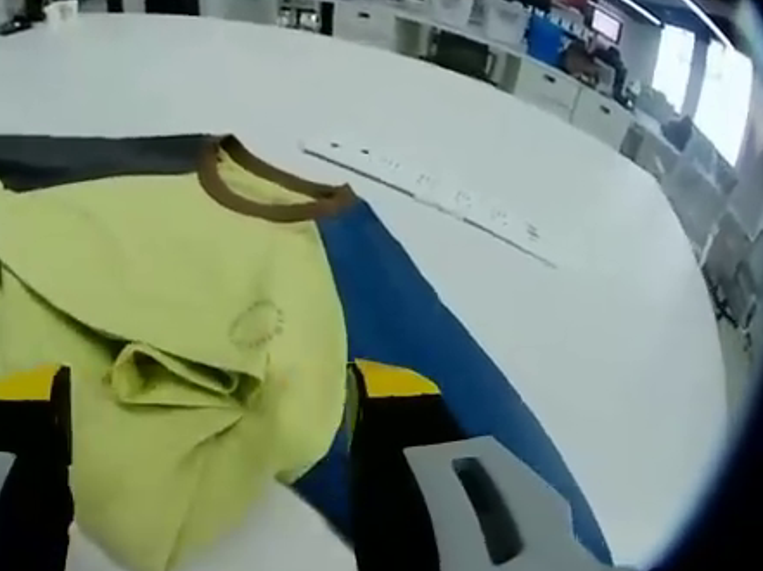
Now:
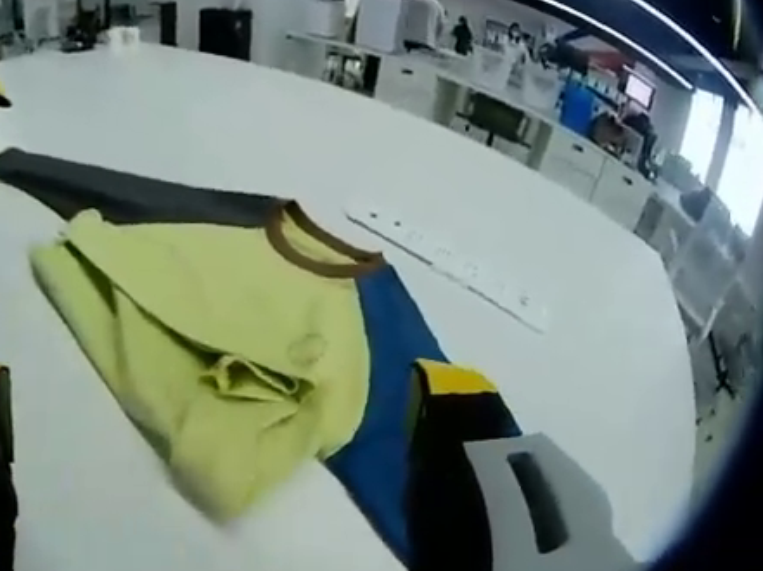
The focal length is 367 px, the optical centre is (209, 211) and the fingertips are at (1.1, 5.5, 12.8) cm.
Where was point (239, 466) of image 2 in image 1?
[157, 507]
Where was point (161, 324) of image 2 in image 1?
[54, 308]
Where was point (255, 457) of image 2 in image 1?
[181, 491]
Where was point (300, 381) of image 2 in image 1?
[238, 375]
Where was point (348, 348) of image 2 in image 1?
[314, 316]
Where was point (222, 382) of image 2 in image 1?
[122, 385]
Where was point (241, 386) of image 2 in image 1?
[154, 388]
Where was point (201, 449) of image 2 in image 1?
[99, 484]
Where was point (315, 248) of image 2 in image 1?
[262, 188]
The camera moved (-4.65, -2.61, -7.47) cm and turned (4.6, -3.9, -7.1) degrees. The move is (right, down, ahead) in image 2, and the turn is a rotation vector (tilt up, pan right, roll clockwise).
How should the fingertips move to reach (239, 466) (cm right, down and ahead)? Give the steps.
Same point in image 1: (157, 507)
Lens distortion: too large to triangulate
Depth by eye ≈ 18.2 cm
Right of the camera ≈ 1.8 cm
Down from the camera ≈ 15.4 cm
Offset = (right, down, depth) - fingertips = (1.8, 15.4, 18.2) - (1.1, 5.5, 12.8) = (0.7, 9.9, 5.4) cm
If I closed now, would that point be between the fingertips? no
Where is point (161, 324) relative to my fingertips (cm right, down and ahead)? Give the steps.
Same point in image 1: (54, 308)
Lens distortion: too large to triangulate
Depth by eye ≈ 27.3 cm
Right of the camera ≈ -3.7 cm
Down from the camera ≈ 8.8 cm
Offset = (right, down, depth) - fingertips = (-3.7, 8.8, 27.3) - (1.1, 5.5, 12.8) = (-4.8, 3.3, 14.5) cm
If I closed now, would that point be between the fingertips? no
